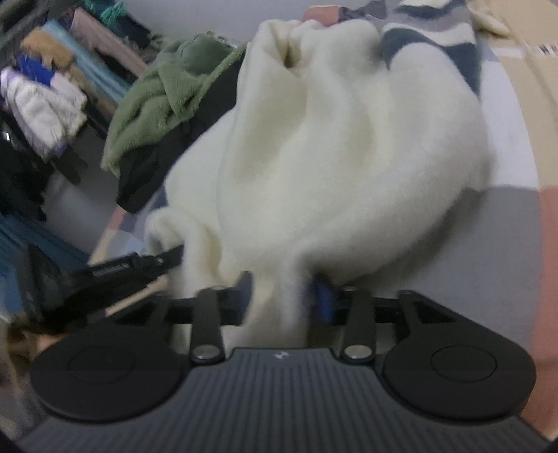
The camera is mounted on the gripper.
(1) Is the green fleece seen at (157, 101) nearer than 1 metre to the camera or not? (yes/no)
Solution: Yes.
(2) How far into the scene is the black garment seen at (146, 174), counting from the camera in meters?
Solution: 0.569 metres.
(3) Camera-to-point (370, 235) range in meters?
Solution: 0.118 metres.
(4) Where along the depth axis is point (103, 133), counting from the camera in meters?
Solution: 1.317 metres.
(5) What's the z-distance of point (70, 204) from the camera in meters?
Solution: 1.576 metres.
